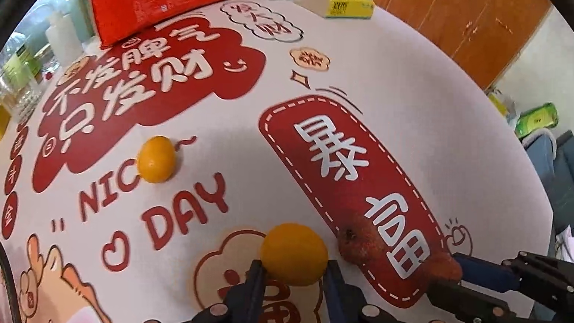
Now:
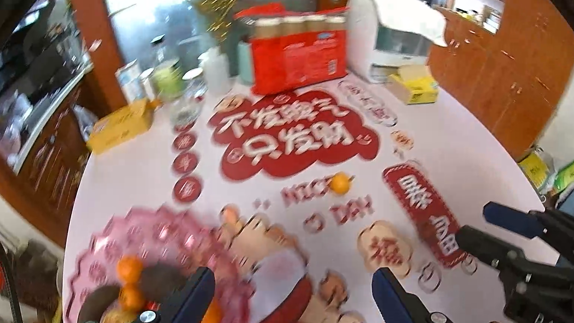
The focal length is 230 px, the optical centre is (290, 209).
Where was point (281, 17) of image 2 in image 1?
out of view
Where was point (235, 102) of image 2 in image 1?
[78, 66]
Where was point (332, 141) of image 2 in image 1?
[176, 80]
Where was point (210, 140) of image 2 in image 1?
[37, 131]
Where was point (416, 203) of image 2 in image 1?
[334, 170]
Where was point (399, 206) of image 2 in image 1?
[294, 184]
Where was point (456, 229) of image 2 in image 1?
[424, 219]
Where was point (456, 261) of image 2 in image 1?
[421, 288]
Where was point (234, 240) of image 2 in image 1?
[39, 291]
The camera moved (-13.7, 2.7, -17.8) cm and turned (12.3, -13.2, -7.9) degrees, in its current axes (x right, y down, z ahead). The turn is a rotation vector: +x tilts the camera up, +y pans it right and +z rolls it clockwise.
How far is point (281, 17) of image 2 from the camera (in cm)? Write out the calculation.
Match in image 1: out of view, so can't triangulate
Estimated depth ≈ 38.1 cm
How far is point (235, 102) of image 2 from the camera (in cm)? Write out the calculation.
Match in image 1: (78, 66)
Lens distortion: too large to triangulate
Estimated depth ≈ 50.7 cm
